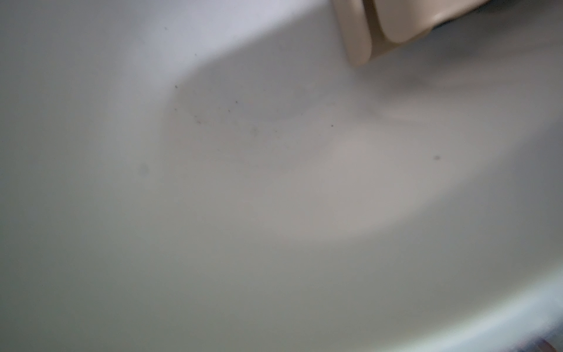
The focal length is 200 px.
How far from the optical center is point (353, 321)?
0.07m

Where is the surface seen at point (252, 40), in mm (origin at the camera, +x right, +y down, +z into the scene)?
(-10, -44, 72)

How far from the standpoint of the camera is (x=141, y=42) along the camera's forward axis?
0.07 m

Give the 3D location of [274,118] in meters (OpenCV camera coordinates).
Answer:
(-0.003, -0.019, 0.082)

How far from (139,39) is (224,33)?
0.03 metres

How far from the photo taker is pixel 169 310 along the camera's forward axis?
88 mm

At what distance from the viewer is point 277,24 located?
7.2 cm

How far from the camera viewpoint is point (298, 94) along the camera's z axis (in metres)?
0.08

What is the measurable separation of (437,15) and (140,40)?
9.1 cm

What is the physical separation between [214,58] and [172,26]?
1.6 cm

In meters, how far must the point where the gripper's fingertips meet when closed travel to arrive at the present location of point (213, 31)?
0.10

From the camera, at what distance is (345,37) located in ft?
0.23

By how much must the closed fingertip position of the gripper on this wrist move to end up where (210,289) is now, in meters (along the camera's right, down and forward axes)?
(-0.031, -0.002, -0.010)

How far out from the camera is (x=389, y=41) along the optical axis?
6.2 centimetres

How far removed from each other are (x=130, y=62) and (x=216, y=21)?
0.03 m

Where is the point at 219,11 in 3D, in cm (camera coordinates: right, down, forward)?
(-2.2, -5.1, 6.8)

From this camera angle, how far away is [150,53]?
70 mm

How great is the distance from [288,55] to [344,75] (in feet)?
0.08

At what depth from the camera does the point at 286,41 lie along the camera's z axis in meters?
0.07

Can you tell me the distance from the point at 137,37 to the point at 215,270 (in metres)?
0.09
